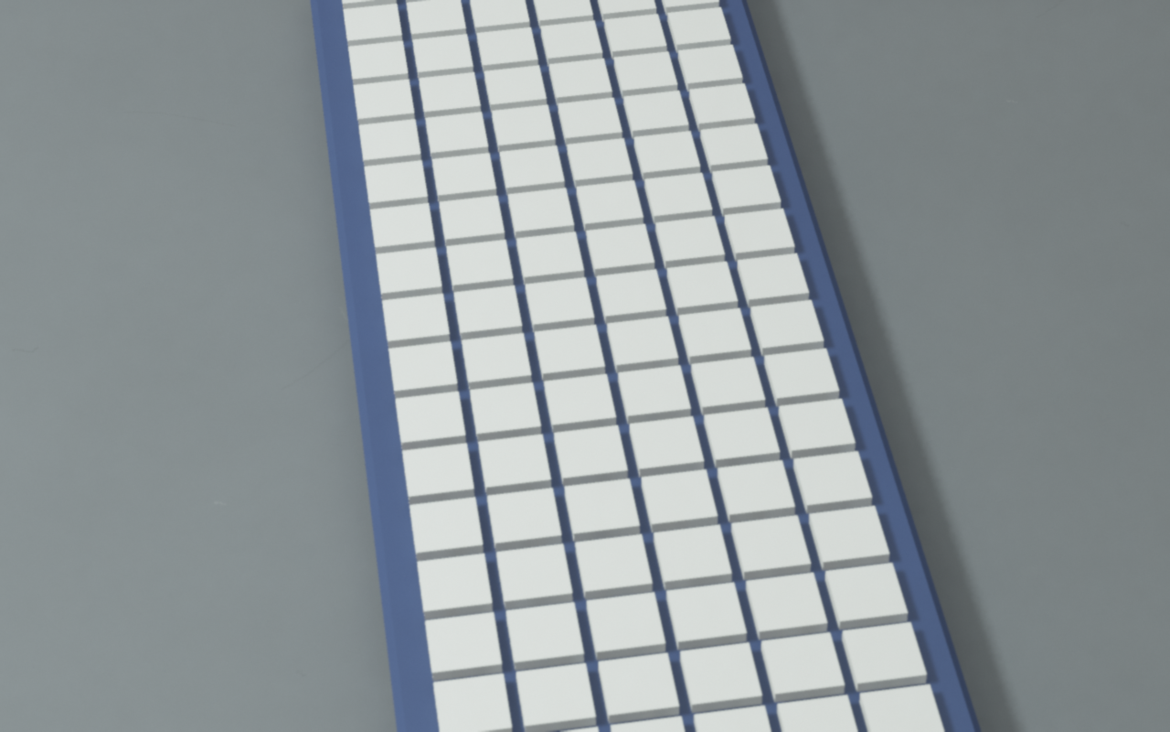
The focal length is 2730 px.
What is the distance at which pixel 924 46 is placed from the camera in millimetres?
824

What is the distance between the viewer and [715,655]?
2.055ft

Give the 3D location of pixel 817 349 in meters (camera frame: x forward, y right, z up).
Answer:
(0.701, 0.060, 0.004)

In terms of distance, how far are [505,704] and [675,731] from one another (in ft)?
0.128

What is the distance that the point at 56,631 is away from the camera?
2.165 ft

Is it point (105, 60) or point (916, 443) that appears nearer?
point (916, 443)

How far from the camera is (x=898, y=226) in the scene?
76.3 cm

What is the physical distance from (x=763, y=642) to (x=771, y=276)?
5.05 inches

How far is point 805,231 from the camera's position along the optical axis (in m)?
0.740

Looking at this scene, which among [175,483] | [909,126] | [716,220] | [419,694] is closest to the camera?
[419,694]

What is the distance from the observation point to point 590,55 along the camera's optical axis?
79.7 centimetres

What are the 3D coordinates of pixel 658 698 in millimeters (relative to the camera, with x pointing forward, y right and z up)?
(618, 17, -75)

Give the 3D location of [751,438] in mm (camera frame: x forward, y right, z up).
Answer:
(678, 41, -18)

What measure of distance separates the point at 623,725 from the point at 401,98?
240 millimetres

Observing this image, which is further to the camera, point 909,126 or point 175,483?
point 909,126

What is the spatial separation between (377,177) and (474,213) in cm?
3.2

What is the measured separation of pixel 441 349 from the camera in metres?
0.705

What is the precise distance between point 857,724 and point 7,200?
30.9 centimetres

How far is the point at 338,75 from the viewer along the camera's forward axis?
2.616ft

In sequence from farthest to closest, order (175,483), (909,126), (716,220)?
(909,126), (716,220), (175,483)

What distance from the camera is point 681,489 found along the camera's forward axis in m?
0.666

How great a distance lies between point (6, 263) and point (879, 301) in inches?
9.52
